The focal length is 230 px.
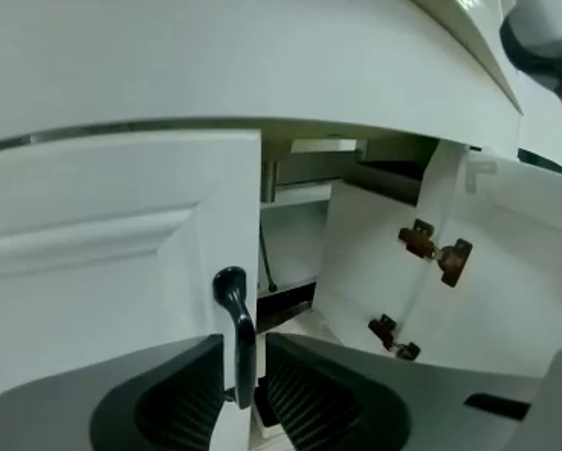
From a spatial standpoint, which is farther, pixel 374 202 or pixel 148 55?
pixel 374 202

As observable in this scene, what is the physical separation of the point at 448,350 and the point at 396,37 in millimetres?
365

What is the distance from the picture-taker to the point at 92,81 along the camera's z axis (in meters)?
0.052

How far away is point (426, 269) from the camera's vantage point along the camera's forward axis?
0.304 meters

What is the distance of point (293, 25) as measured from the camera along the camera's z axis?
3.12 inches

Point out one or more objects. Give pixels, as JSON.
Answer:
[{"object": "white panelled cabinet door", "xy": [32, 283]}]

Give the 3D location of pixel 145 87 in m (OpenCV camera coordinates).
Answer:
(-0.044, -0.047, 0.062)

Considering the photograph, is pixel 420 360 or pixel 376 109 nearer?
pixel 376 109

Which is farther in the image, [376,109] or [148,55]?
[376,109]

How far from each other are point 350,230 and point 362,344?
232 millimetres

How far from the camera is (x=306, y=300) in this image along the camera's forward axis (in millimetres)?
905

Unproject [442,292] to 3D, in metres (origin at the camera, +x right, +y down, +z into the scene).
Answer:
(0.221, 0.089, 0.283)

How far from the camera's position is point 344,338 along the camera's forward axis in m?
0.484

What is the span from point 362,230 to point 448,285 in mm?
175

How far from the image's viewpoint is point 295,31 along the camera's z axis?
0.265 ft

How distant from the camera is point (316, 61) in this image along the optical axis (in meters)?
0.091

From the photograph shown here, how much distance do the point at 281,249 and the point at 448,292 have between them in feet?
1.783

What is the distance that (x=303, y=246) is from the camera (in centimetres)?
81.4
